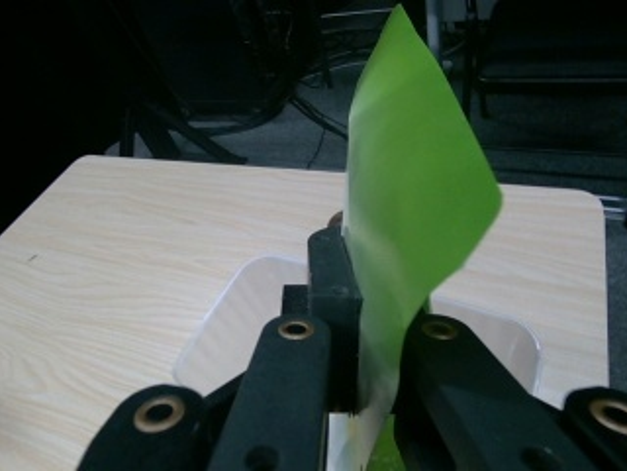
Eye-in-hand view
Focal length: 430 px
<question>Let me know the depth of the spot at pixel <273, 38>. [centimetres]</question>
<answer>I'd estimate 185 centimeters.</answer>
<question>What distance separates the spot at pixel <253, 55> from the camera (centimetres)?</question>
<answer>It's roughly 167 centimeters from the lens.</answer>
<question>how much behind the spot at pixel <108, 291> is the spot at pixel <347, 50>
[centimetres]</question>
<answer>The spot at pixel <347, 50> sits 154 centimeters further back.</answer>
